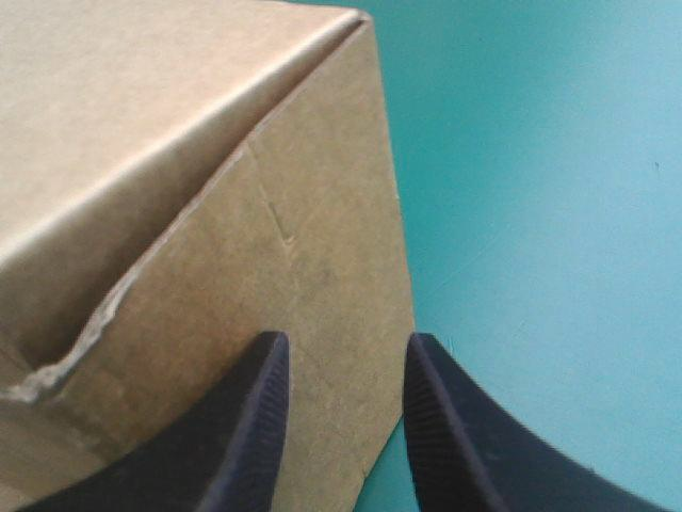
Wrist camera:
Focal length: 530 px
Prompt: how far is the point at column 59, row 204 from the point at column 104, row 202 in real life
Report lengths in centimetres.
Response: 0.6 cm.

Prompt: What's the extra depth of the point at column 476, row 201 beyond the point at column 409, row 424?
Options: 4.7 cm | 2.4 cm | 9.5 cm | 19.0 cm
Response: 19.0 cm

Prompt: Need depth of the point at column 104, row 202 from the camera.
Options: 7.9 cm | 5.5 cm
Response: 7.9 cm

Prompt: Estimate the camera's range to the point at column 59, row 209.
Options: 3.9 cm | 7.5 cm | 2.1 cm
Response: 7.5 cm

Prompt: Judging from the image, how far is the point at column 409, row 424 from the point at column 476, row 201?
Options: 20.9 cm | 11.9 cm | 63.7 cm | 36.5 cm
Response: 20.9 cm

